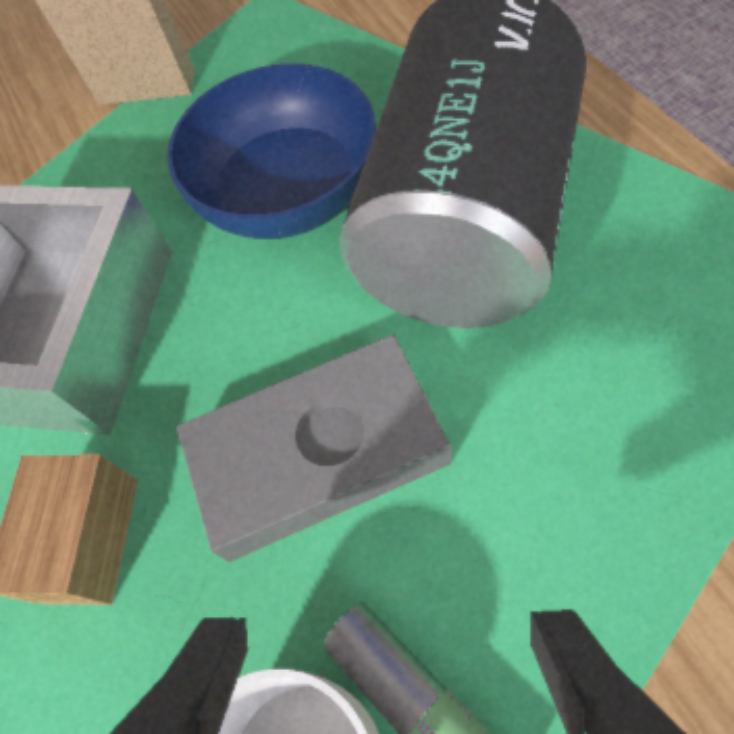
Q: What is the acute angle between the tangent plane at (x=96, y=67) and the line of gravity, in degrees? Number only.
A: 0
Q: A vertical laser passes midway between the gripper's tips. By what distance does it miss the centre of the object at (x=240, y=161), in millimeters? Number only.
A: 206
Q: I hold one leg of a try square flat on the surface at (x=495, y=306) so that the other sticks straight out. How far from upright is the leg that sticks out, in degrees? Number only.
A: 90
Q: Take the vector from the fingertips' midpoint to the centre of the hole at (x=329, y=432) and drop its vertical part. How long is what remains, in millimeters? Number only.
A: 69
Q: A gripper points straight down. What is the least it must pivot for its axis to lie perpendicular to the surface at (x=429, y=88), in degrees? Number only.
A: 22
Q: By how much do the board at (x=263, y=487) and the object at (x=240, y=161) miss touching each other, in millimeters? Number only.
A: 63
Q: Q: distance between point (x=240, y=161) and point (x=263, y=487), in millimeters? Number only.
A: 169
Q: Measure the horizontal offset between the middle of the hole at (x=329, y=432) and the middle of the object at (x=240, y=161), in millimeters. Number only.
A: 137
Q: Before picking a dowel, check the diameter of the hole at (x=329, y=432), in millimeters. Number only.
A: 24
